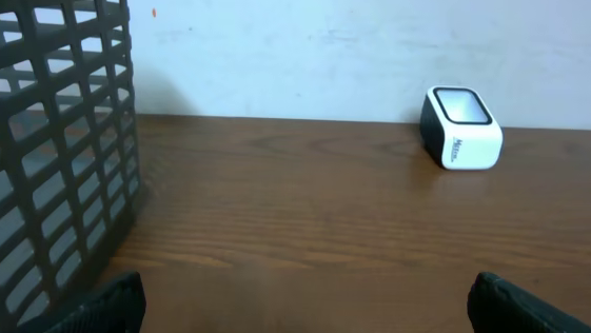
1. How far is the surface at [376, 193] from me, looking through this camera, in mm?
433
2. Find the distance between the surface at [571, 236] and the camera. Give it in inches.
14.7
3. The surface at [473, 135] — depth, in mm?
455
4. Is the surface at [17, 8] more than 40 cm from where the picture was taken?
No
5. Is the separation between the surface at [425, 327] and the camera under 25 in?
Yes
